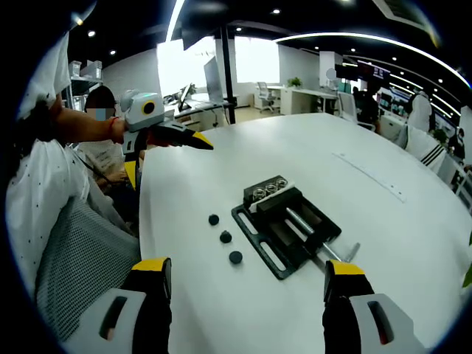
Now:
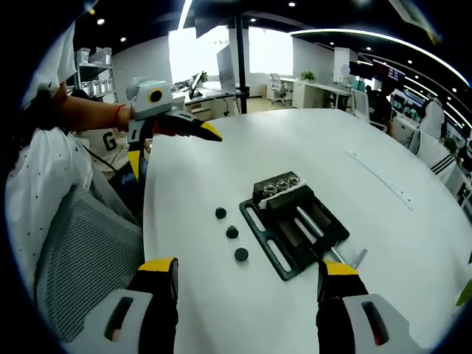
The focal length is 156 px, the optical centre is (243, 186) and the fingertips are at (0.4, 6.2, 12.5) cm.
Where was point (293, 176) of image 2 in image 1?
[281, 179]
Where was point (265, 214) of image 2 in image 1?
[256, 218]
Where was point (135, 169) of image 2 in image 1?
[131, 178]
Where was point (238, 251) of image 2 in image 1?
[232, 254]
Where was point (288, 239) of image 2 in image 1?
[280, 239]
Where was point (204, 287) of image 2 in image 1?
[201, 291]
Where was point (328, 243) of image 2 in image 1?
[319, 240]
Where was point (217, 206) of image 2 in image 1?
[210, 213]
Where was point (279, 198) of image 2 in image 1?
[269, 201]
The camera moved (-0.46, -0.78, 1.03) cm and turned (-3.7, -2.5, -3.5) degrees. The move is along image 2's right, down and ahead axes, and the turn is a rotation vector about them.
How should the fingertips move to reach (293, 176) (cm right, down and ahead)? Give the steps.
Same point in image 1: (281, 179)
Lens distortion: small
Without the rotation = (281, 179) rotated by (3.7, 2.5, 3.5) degrees = (289, 171)
Disparity in y = 171 − 176 = -5 px, too small to triangulate
Estimated depth ≈ 24.9 cm
Right of the camera ≈ 8.2 cm
Down from the camera ≈ -1.6 cm
Offset = (right, down, depth) − fingertips = (8.2, -1.6, 24.9) − (0.4, 6.2, 12.5) = (7.8, -7.8, 12.4) cm
Would closing now pinch that exact spot? no
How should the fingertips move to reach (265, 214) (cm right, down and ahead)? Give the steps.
Same point in image 1: (256, 218)
Lens distortion: small
Without the rotation = (256, 218) rotated by (3.7, 2.5, 3.5) degrees = (261, 209)
Disparity in y = 209 − 214 = -5 px, too small to triangulate
Estimated depth ≈ 23.7 cm
Right of the camera ≈ 3.3 cm
Down from the camera ≈ 4.5 cm
Offset = (right, down, depth) − fingertips = (3.3, 4.5, 23.7) − (0.4, 6.2, 12.5) = (2.9, -1.7, 11.2) cm
Would closing now pinch that exact spot? no
